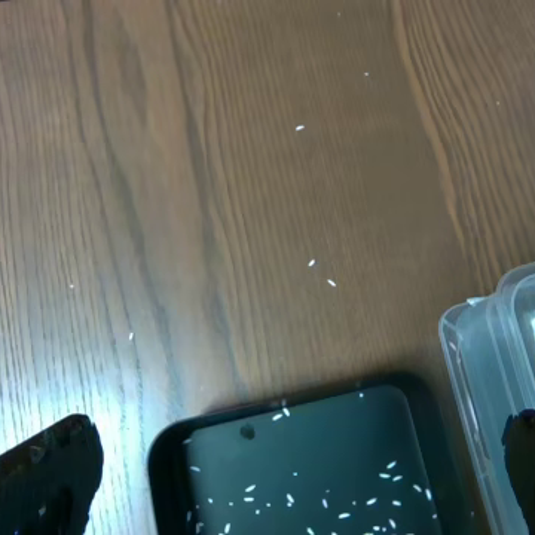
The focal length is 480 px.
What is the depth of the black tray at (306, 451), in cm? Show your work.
Physical size ≈ 20.2 cm
Edge pixels: (153, 497), (449, 450)
Apparent size = √((449 - 153)² + (497 - 450)²) = 300 px
Distance from the camera = focal length · physical size / apparent size = 480 · 20.2 / 300 = 32.3 cm
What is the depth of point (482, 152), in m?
0.392
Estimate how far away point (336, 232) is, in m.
0.368
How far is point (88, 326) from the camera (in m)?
0.340
